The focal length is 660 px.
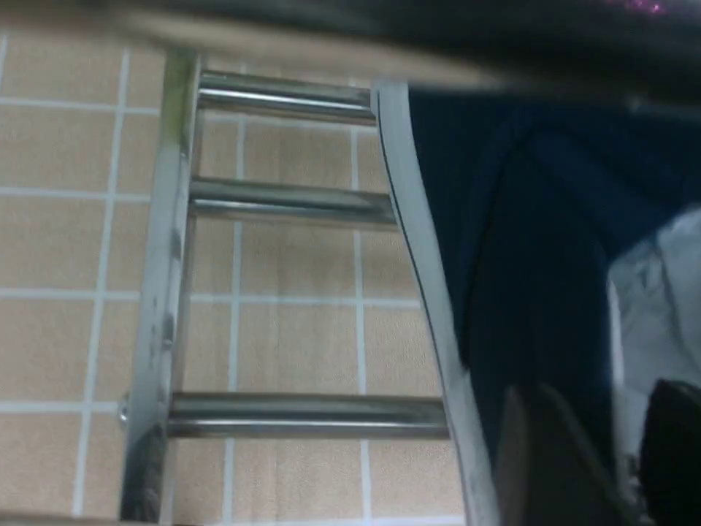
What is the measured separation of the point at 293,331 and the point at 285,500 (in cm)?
6.2

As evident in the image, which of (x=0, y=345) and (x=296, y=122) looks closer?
(x=0, y=345)

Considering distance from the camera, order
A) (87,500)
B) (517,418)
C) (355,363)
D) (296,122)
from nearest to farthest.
(517,418)
(87,500)
(355,363)
(296,122)

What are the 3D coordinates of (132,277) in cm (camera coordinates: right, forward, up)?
(-8.4, 25.4, -0.6)

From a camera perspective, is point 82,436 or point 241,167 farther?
point 241,167

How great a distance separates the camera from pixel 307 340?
0.257m

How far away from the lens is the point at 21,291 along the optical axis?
243mm

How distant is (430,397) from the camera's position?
25.1 centimetres

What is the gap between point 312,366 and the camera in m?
0.253

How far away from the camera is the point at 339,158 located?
0.955ft

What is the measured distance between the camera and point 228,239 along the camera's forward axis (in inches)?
10.55

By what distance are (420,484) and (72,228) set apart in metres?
0.165

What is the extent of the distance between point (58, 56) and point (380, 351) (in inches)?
7.32

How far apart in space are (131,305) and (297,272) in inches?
2.55

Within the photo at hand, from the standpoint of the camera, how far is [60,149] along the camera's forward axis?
26.9 centimetres

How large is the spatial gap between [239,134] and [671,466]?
0.227m

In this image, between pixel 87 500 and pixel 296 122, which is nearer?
pixel 87 500

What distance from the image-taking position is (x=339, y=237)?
0.277 m

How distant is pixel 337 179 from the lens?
287 mm

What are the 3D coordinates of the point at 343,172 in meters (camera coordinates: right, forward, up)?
(-0.003, 0.289, 0.039)

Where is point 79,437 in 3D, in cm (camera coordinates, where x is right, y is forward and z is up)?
(-9.3, 22.7, -6.0)

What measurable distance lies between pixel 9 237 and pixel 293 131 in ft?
0.404

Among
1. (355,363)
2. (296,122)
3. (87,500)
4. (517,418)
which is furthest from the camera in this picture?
(296,122)
